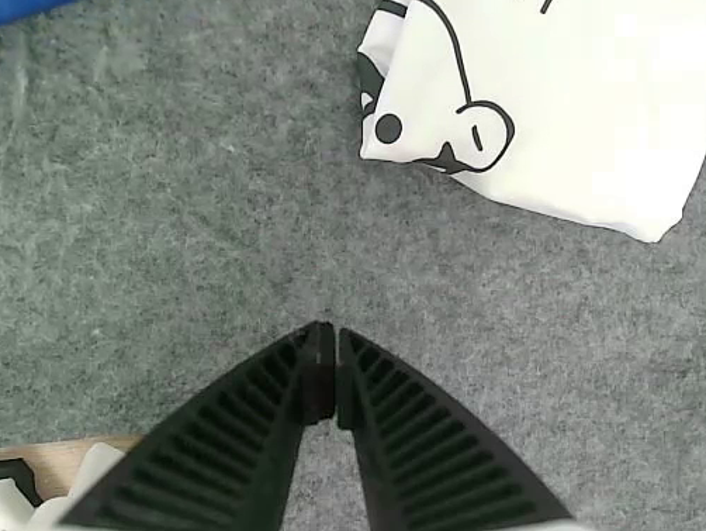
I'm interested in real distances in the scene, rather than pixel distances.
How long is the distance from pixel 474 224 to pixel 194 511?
0.208 m

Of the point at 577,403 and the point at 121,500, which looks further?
the point at 577,403

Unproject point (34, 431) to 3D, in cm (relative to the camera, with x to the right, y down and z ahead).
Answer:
(-12.0, 6.3, 24.9)

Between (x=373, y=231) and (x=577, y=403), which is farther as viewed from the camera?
(x=577, y=403)

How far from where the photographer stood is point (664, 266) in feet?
0.962

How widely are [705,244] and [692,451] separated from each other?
0.103m

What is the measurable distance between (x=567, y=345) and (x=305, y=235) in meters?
0.131

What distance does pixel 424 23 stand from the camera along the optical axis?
22.9cm

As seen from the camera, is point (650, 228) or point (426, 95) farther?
point (650, 228)

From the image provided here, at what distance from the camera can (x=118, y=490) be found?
8.3 cm

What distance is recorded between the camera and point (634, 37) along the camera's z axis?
24.1cm

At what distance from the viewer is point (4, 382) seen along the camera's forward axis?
0.802 ft

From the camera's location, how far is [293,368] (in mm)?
124

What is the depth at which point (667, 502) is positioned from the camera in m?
0.313

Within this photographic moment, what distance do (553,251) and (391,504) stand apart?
21.4 centimetres

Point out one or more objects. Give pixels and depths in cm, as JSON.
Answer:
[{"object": "folded white shirt", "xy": [578, 58], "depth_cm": 23.9}]

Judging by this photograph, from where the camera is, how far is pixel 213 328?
256 millimetres

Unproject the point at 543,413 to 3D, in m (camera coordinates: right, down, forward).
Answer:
(0.088, 0.068, 0.292)
